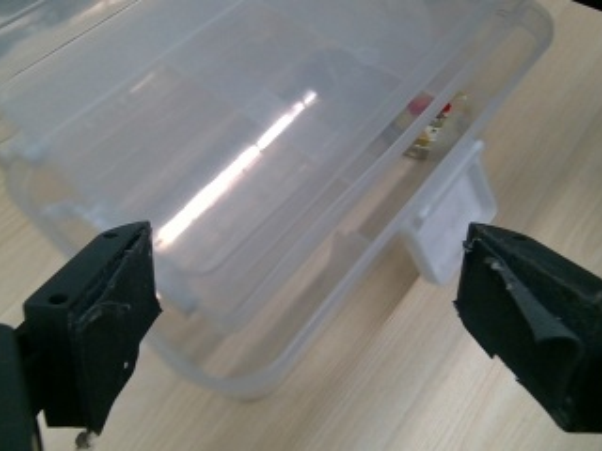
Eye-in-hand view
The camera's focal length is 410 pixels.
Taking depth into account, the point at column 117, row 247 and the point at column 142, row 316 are 17 mm apart.
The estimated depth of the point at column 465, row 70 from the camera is 407 mm.
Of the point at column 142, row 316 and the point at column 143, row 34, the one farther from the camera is the point at column 143, row 34.
